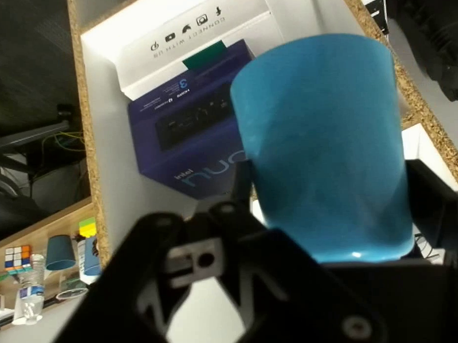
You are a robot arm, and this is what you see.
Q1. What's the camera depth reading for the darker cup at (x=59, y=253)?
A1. 100.5 centimeters

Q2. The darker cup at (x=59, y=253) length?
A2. 9.8 centimeters

